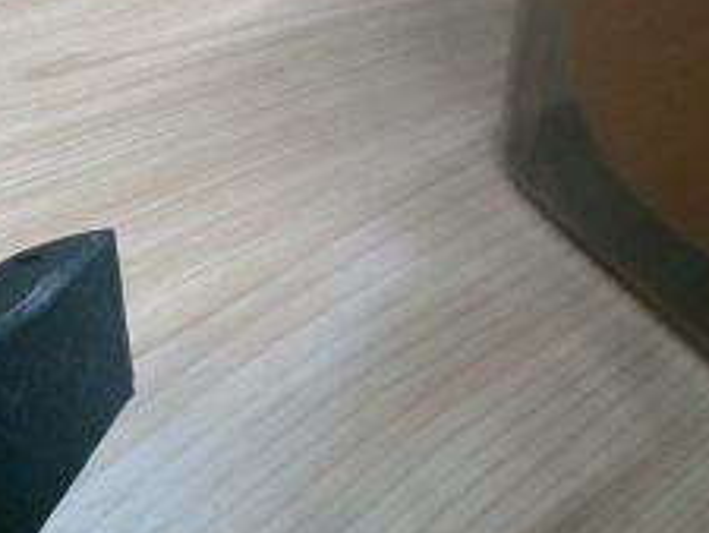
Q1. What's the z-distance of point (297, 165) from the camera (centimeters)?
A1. 18.9 centimeters or so.

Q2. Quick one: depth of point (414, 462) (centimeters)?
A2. Somewhere near 14.0 centimeters.

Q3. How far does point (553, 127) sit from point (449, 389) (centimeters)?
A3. Just about 7.1 centimeters.

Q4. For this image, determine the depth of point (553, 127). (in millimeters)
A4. Estimated at 169 millimeters.

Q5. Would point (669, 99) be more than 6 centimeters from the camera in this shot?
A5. Yep

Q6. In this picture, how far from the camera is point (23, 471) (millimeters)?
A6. The depth is 73 millimeters.

